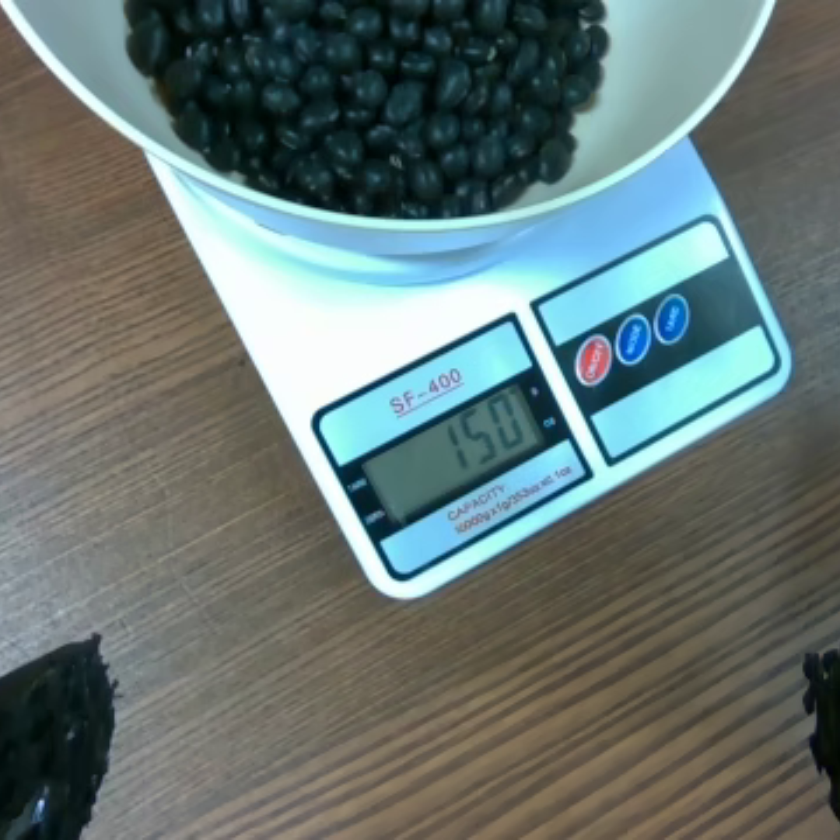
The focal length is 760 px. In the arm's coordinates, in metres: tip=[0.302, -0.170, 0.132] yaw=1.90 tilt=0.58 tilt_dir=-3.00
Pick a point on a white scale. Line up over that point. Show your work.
White scale: pixel (491, 393)
Spot straight below the gripper: (421, 585)
Gap right in the picture: about 0.019 m
Gap up in the picture: about 0.056 m
Picture right, in the arm's axes = (cos(yaw), sin(yaw)) = (cos(1.90), sin(1.90)) = (-0.323, 0.946)
Picture up, in the arm's axes = (-sin(yaw), cos(yaw)) = (-0.946, -0.323)
Move = gap right * picture right + gap up * picture up = 0.019 * (-0.323, 0.946) + 0.056 * (-0.946, -0.323) = (-0.059, 0.000) m
Target = tip + move = (0.302, -0.170) + (-0.059, 0.000) = (0.243, -0.170) m
Length of the move = sqrt((-0.059)^2 + 0.000^2) = 0.059 m
Lined up already (within 0.02 m)? 0.059 >= 0.02, so no
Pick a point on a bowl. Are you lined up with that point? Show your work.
Bowl: pixel (682, 38)
Spot straight below the gripper: (421, 585)
Gap right in the picture: about 0.058 m
Gap up in the picture: about 0.138 m
Picture right, in the arm's axes = (cos(yaw), sin(yaw)) = (cos(1.90), sin(1.90)) = (-0.323, 0.946)
Picture up, in the arm's axes = (-sin(yaw), cos(yaw)) = (-0.946, -0.323)
Move = gap right * picture right + gap up * picture up = 0.058 * (-0.323, 0.946) + 0.138 * (-0.946, -0.323) = (-0.149, 0.010) m
Target = tip + move = (0.302, -0.170) + (-0.149, 0.010) = (0.153, -0.160) m
Length of the move = sqrt((-0.149)^2 + 0.010^2) = 0.149 m
Lined up (within 0.02 m)? 0.149 >= 0.02, so no
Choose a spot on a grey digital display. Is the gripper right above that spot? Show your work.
Grey digital display: pixel (486, 439)
Spot straight below the gripper: (421, 585)
Gap right in the picture: about 0.018 m
Gap up in the picture: about 0.043 m
Picture right, in the arm's axes = (cos(yaw), sin(yaw)) = (cos(1.90), sin(1.90)) = (-0.323, 0.946)
Picture up, in the arm's axes = (-sin(yaw), cos(yaw)) = (-0.946, -0.323)
Move = gap right * picture right + gap up * picture up = 0.018 * (-0.323, 0.946) + 0.043 * (-0.946, -0.323) = (-0.046, 0.003) m
Target = tip + move = (0.302, -0.170) + (-0.046, 0.003) = (0.256, -0.167) m
Length of the move = sqrt((-0.046)^2 + 0.003^2) = 0.046 m
Lined up (within 0.02 m)? 0.046 >= 0.02, so no
